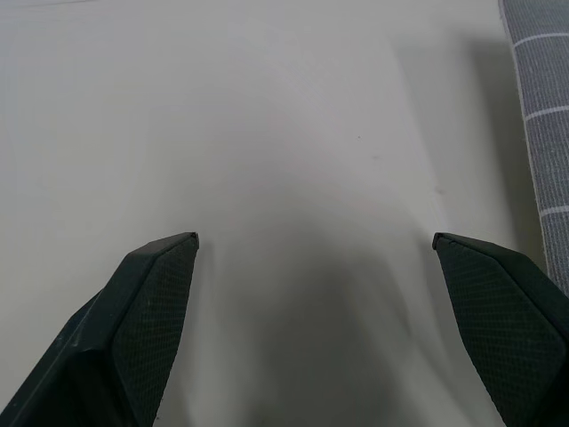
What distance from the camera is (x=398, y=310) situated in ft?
0.335

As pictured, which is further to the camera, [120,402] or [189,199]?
[189,199]

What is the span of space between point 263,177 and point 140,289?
71mm

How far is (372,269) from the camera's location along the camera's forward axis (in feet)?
0.353

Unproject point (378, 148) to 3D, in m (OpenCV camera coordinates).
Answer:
(0.036, -0.026, 0.138)

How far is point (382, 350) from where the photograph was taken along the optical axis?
0.098 m

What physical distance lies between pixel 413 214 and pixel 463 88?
80mm

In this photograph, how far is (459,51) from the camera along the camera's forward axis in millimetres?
176

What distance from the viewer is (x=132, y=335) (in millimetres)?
62

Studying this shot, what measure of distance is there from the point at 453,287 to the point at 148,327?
0.236 ft

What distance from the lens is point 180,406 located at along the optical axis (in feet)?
0.292

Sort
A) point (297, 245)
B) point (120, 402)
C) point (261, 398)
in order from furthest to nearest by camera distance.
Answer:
point (297, 245)
point (261, 398)
point (120, 402)

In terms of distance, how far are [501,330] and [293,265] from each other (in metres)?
0.057

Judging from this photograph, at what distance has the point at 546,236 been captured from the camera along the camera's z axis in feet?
0.323

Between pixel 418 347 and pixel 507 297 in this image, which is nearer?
pixel 507 297

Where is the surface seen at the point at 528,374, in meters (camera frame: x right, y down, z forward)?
(0.043, 0.028, 0.061)

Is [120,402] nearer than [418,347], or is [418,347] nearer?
[120,402]

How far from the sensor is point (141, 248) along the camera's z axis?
0.080 m

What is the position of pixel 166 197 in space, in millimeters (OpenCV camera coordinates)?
(-41, -6, 122)

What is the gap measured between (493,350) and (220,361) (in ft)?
0.217

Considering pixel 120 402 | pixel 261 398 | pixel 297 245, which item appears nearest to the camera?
pixel 120 402

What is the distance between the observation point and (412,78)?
0.164 meters

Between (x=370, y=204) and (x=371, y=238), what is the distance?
14mm
